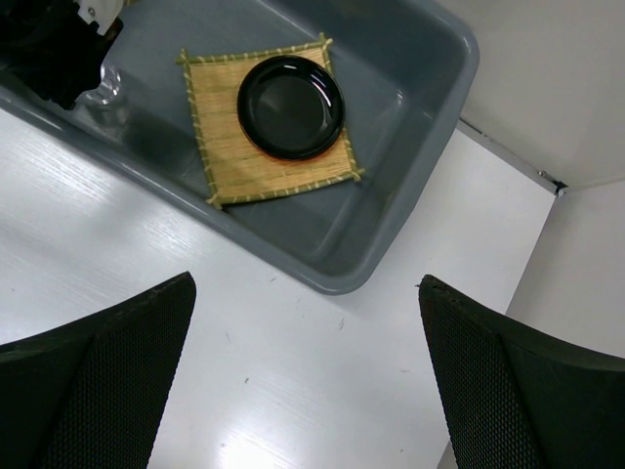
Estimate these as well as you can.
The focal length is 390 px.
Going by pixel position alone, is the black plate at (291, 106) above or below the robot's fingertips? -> above
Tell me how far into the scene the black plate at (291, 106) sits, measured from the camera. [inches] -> 21.6
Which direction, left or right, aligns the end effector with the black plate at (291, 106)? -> left
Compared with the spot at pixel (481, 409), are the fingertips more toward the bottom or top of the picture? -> top
